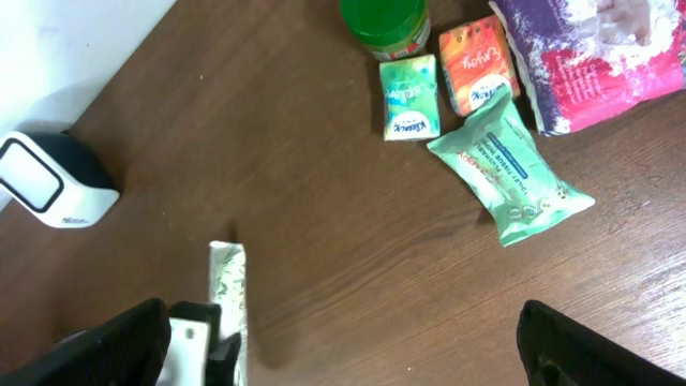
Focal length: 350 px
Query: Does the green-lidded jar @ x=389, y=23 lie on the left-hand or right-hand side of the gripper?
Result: For alignment with the green-lidded jar @ x=389, y=23, the direction of travel is right.
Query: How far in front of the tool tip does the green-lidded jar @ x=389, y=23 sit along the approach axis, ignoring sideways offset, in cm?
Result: Ignoring sideways offset, the green-lidded jar @ x=389, y=23 is ahead of the fingertips along the tool axis by 22.8 cm.
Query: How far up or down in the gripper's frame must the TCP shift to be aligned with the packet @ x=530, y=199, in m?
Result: In gripper coordinates, the vertical correction needed to align with the packet @ x=530, y=199 is 0.055 m down.
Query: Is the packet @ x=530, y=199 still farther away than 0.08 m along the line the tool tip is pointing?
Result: Yes
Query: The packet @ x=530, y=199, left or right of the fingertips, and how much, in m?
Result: In the left-right direction, the packet @ x=530, y=199 is displaced from the claw by 0.158 m to the right.
